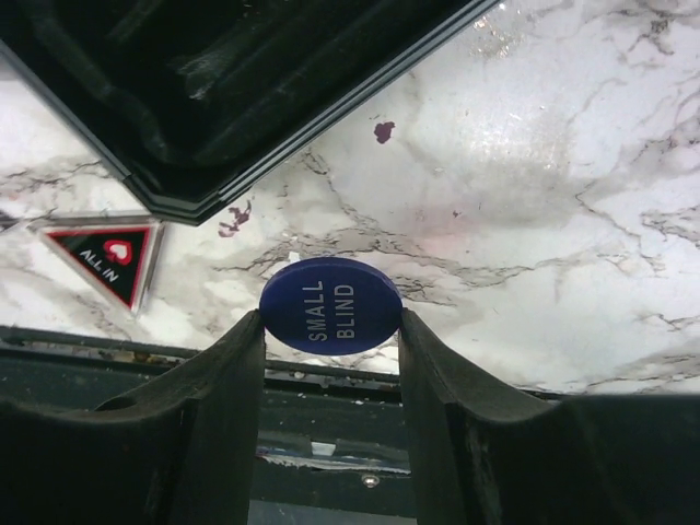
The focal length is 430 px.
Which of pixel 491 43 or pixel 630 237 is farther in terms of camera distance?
pixel 630 237

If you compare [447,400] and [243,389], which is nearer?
[447,400]

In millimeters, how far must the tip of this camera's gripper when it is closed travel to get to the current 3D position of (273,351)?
115

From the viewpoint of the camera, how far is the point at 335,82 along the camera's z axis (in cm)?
13.4

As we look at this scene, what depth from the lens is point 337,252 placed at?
21.3 centimetres

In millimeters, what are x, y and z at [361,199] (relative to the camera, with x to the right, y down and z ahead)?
(4, -30, 197)

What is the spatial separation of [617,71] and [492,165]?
0.182 feet

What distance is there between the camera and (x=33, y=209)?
214 millimetres

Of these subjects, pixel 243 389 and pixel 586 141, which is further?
pixel 586 141

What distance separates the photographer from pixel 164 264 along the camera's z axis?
0.23 metres

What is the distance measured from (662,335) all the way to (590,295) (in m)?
0.05

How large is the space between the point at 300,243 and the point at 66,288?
0.14 metres

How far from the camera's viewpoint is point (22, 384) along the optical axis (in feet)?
0.95

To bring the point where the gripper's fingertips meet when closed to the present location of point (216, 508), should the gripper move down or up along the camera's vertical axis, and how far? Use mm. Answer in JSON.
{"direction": "down", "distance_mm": 27}

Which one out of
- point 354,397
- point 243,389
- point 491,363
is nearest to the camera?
point 243,389

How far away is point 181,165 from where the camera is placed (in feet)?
0.50

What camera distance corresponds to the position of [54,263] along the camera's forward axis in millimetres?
231

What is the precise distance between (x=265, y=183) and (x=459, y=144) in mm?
88

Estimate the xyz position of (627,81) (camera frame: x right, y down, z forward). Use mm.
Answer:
(105, -70, 162)

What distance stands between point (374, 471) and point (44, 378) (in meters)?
0.23

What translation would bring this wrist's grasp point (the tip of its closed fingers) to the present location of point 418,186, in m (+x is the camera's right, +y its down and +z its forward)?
(0.035, -0.055, 0.042)

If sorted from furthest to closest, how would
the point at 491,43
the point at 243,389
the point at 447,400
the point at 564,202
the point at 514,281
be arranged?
the point at 514,281, the point at 564,202, the point at 491,43, the point at 243,389, the point at 447,400

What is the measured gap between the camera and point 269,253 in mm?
216

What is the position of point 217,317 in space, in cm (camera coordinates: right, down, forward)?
(-7.7, 2.9, 24.2)

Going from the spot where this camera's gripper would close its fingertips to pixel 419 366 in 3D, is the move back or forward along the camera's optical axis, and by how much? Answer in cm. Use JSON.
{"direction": "back", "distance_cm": 5.3}

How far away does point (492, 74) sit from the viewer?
6.48 inches

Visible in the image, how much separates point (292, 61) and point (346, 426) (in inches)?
8.85
